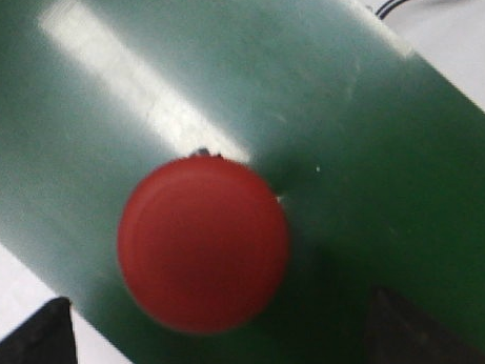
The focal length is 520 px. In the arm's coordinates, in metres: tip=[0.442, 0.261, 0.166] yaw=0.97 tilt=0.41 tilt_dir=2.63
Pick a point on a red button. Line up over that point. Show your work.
Red button: at (203, 235)
Where the gripper would land: (232, 327)
Error right in the picture ≈ -0.007 m
Error up in the picture ≈ 0.022 m
Picture right, in the arm's axes = (cos(yaw), sin(yaw)) = (cos(0.97), sin(0.97)) = (0.565, 0.825)
Picture up, in the arm's axes = (-sin(yaw), cos(yaw)) = (-0.825, 0.565)
Move = error right · picture right + error up · picture up = -0.007 · (0.565, 0.825) + 0.022 · (-0.825, 0.565) = (-0.022, 0.007) m
Goal = tip + move = (0.442, 0.261) + (-0.022, 0.007) = (0.420, 0.268) m
Distance to move = √((-0.022)² + 0.007²) = 0.023 m
Lined up already (within 0.02 m)? 0.023 ≥ 0.02, so no
